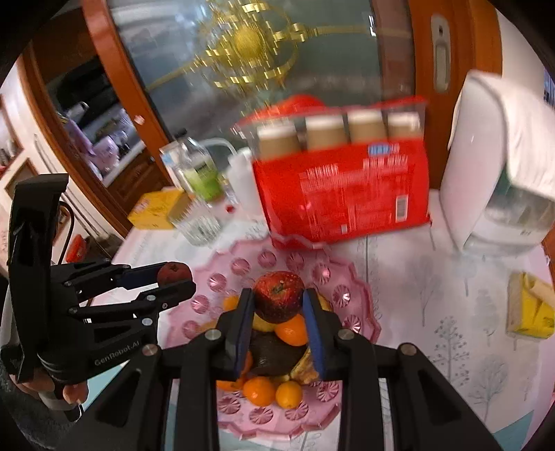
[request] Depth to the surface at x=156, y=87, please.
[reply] 0.365m
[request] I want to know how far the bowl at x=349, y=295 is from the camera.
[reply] 0.249m
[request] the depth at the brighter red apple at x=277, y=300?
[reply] 0.118m
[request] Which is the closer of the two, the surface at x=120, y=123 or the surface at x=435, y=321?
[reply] the surface at x=435, y=321
